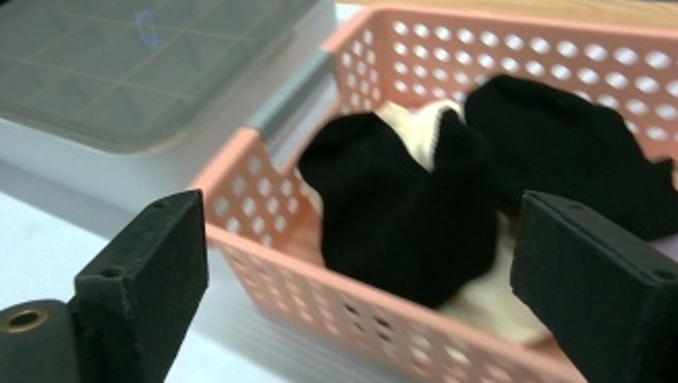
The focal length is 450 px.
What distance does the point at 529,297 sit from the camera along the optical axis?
96mm

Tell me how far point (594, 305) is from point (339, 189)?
0.18 meters

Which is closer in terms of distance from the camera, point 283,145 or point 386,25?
point 283,145

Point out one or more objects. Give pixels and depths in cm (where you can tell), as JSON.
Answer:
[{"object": "clear lid", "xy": [115, 42]}, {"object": "pink perforated basket", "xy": [606, 54], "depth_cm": 26.0}]

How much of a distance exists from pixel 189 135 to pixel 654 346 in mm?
227

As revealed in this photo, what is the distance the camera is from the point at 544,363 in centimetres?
13.9

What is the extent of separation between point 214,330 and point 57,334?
201 mm

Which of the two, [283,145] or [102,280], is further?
[283,145]

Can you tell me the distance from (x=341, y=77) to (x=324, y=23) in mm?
82

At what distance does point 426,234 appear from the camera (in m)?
0.20

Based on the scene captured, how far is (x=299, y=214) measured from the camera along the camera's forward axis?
0.28 meters

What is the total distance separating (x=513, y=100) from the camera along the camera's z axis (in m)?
0.26

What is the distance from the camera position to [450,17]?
0.29m

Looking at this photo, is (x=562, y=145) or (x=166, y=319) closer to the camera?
(x=166, y=319)

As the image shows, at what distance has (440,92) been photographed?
0.33m

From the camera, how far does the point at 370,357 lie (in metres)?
0.22

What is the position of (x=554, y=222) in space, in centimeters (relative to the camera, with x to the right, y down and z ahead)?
(4.1, 0.6, 8.7)

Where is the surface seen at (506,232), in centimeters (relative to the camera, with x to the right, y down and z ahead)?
(9.0, 2.2, 24.8)
